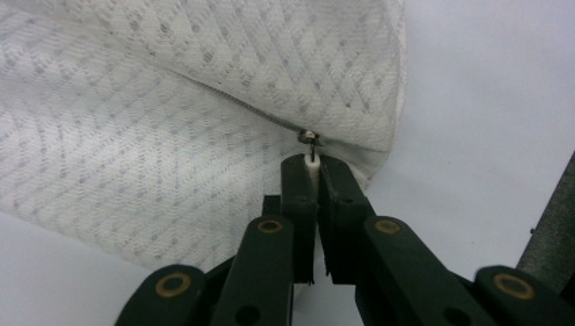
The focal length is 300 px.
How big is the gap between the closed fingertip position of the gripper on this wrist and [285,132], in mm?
20

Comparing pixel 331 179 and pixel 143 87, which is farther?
pixel 143 87

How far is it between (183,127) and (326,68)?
0.060 meters

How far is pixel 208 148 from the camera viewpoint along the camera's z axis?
0.118 m

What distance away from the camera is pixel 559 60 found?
126 mm

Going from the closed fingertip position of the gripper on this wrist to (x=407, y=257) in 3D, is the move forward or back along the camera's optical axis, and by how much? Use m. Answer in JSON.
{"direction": "back", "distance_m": 0.056}

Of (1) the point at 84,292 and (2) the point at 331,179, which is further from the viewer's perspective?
(1) the point at 84,292

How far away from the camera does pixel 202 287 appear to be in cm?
5.3

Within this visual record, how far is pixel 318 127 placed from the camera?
0.103 m

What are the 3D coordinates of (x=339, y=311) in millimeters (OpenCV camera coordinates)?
(23, 65, 128)

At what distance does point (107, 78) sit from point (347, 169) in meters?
0.095

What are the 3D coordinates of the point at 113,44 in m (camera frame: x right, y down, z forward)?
(-0.065, -0.044, 0.110)

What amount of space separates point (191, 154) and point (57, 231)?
5.9cm

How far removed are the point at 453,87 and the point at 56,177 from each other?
0.162 m

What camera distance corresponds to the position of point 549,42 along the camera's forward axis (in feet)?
0.408

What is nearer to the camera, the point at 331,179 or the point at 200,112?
the point at 331,179

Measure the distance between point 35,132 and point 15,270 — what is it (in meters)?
0.052

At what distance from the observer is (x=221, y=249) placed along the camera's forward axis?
0.376 ft

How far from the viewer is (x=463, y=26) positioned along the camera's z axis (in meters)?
0.120

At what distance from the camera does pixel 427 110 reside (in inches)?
4.82

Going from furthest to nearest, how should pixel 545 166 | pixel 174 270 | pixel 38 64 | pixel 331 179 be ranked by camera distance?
pixel 545 166
pixel 38 64
pixel 331 179
pixel 174 270

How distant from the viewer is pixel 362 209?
0.072 metres

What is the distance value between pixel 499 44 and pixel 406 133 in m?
0.054

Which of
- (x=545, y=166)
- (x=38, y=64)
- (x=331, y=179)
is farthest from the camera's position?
(x=545, y=166)

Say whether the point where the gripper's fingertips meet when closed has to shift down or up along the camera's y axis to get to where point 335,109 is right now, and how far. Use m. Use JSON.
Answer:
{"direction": "up", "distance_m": 0.027}

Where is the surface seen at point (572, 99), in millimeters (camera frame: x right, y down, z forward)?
(125, -27, 128)

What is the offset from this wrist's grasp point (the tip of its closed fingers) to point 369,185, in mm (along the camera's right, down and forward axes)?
(25, 3, 7)
